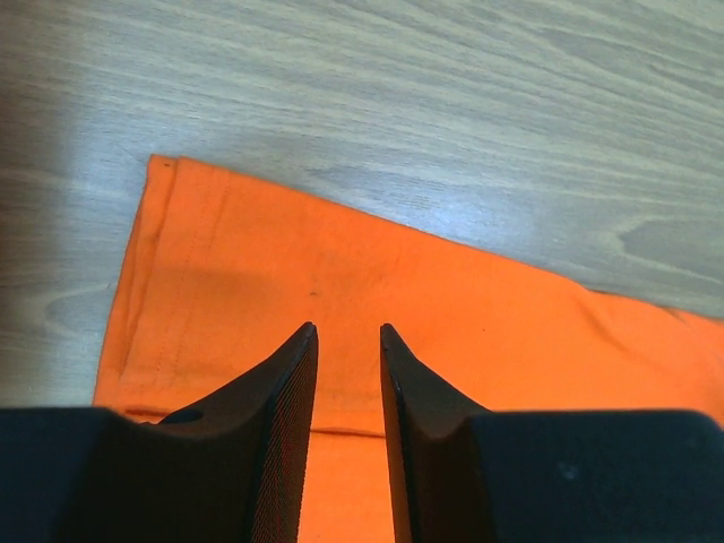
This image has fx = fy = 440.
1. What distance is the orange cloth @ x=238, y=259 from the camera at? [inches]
~7.7 in.
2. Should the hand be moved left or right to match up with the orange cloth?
Left.
